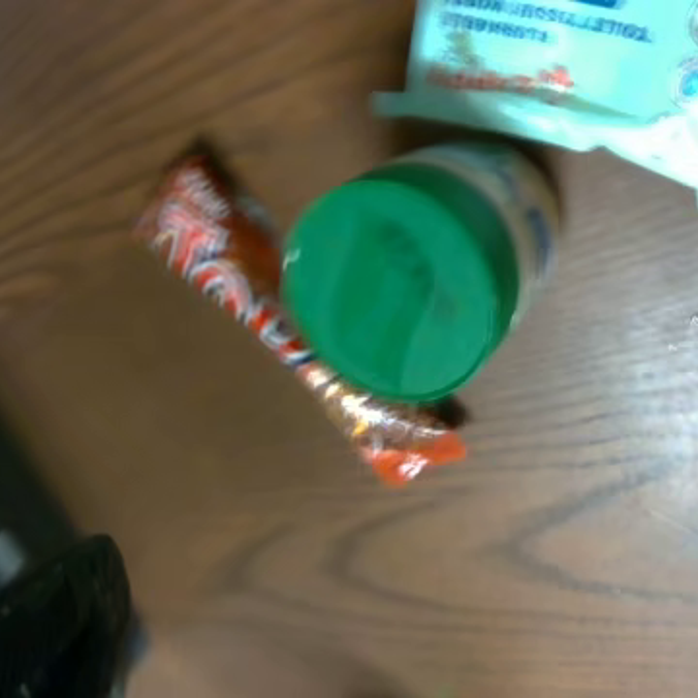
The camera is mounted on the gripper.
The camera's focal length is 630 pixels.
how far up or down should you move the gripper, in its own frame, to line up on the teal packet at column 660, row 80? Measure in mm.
Up: 66 millimetres

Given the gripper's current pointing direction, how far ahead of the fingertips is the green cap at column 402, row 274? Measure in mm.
Roughly 90 millimetres

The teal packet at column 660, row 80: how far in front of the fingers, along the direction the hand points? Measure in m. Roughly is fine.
Roughly 0.12 metres

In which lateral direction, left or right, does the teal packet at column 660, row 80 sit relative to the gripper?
Right

